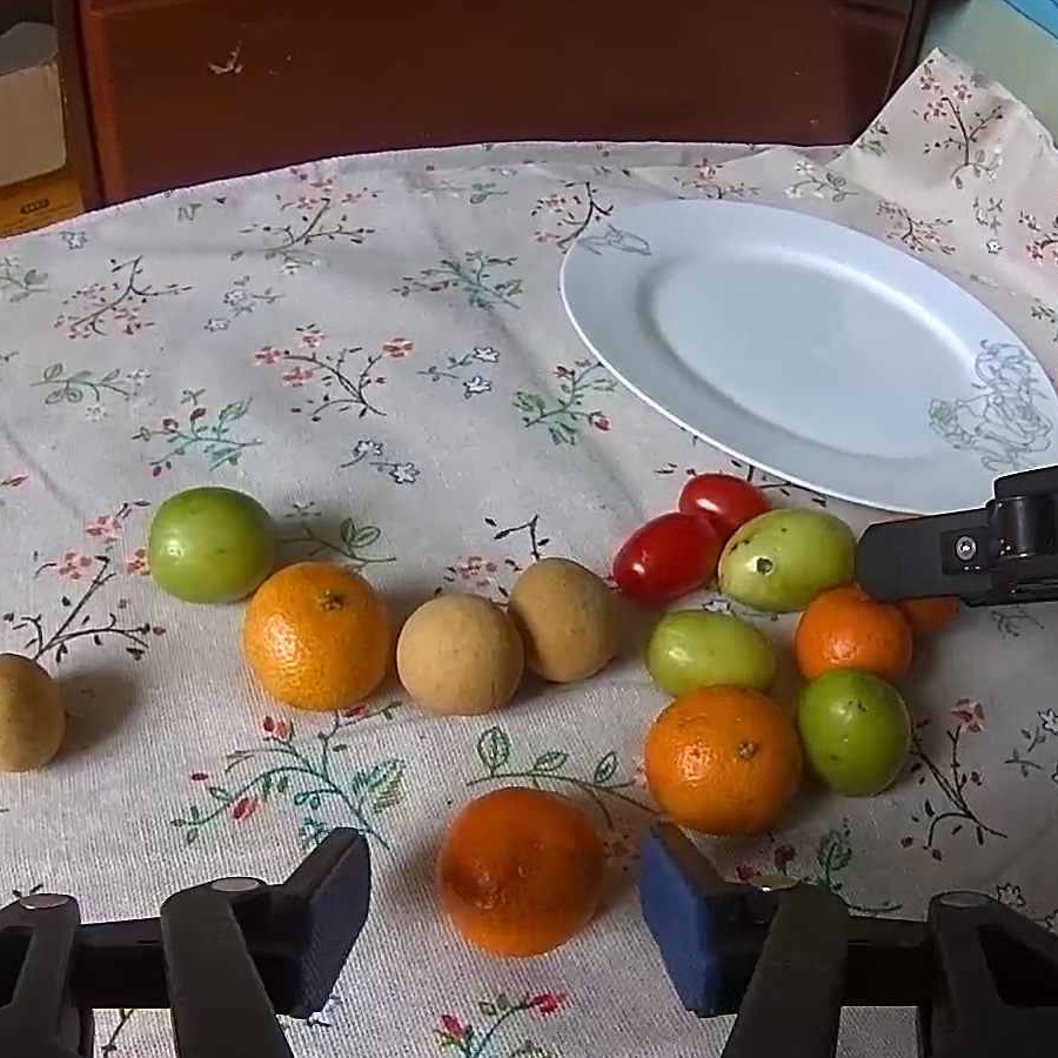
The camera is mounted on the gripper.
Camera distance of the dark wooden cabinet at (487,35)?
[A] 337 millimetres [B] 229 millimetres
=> [A] 337 millimetres
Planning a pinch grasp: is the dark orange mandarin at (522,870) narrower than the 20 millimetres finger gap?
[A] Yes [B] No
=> [B] No
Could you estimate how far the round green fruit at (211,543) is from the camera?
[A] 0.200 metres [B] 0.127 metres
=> [A] 0.200 metres
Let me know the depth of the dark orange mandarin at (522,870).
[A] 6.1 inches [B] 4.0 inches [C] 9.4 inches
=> [A] 6.1 inches
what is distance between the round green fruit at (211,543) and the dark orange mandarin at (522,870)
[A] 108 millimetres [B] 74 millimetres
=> [A] 108 millimetres
